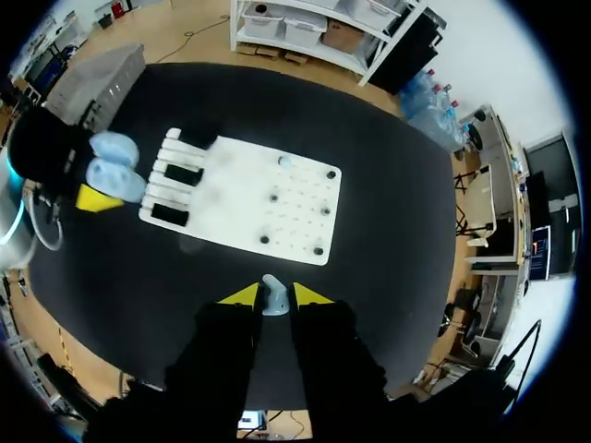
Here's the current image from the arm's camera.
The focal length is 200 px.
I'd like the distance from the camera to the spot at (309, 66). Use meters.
1.258
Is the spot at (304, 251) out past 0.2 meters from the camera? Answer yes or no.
yes
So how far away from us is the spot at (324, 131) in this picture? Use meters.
0.319
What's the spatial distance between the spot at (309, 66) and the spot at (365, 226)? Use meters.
1.567
